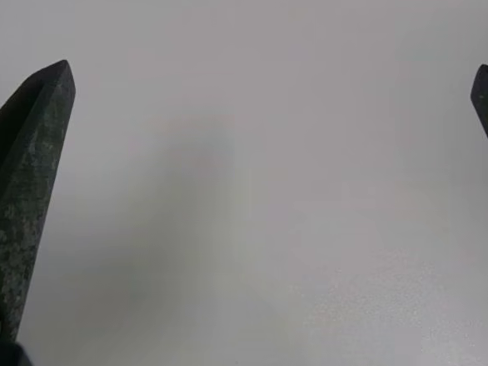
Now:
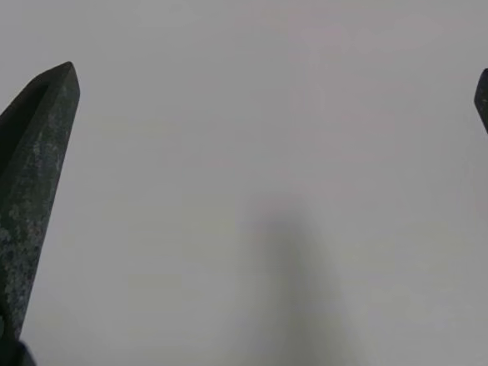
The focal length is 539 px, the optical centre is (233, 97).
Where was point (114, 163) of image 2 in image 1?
[109, 109]
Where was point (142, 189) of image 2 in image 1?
[134, 133]
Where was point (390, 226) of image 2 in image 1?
[327, 163]
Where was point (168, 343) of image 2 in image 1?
[164, 256]
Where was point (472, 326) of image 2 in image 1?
[375, 240]
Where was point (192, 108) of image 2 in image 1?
[170, 52]
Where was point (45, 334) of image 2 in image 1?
[76, 252]
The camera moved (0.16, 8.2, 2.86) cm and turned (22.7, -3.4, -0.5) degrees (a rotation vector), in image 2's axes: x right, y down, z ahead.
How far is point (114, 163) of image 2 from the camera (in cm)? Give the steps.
In image 1: (109, 109)
Lens distortion: small
Without the rotation = (109, 109) rotated by (-22.7, 3.4, 0.5) degrees = (132, 334)
Shift in y = 334 - 163 = 171 px
Pixels from centre = 334 - 97 = 237 px
Depth = (focal length · move down - pixels from centre · move ahead) / shift = (539 · 8.2 - 237 · 2.86) / 171 = (4419.8 - 677.82) / 171 = 3741.98 / 171 = 21.9 cm
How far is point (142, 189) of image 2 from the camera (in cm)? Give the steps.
In image 1: (134, 133)
Lens distortion: small
Without the rotation = (134, 133) rotated by (-22.7, 3.4, 0.5) degrees = (156, 364)
Shift in y = 364 - 189 = 175 px
Pixels from centre = 364 - 97 = 267 px
Depth = (focal length · move down - pixels from centre · move ahead) / shift = (539 · 8.2 - 267 · 2.86) / 175 = (4419.8 - 763.62) / 175 = 3656.18 / 175 = 20.9 cm
